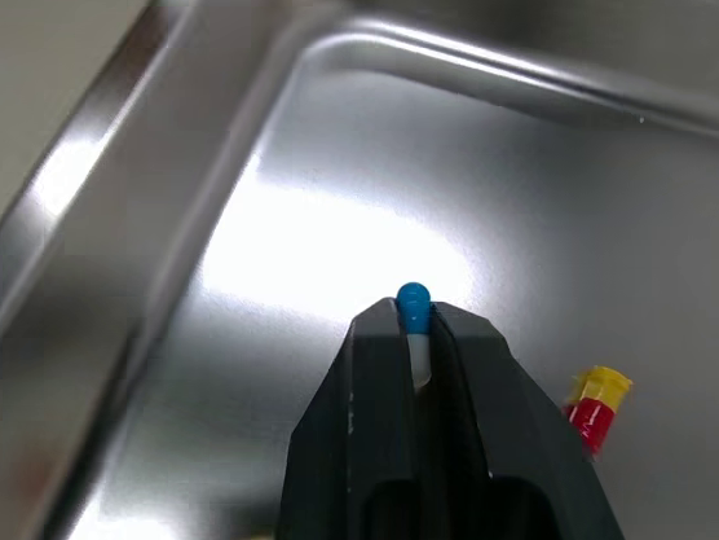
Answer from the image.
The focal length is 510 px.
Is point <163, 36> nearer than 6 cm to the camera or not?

No

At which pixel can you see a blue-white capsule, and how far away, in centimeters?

<414, 306>, 10.3 cm

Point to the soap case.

This photo doesn't show any soap case.

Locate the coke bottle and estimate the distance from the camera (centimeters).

I can't see the coke bottle here.

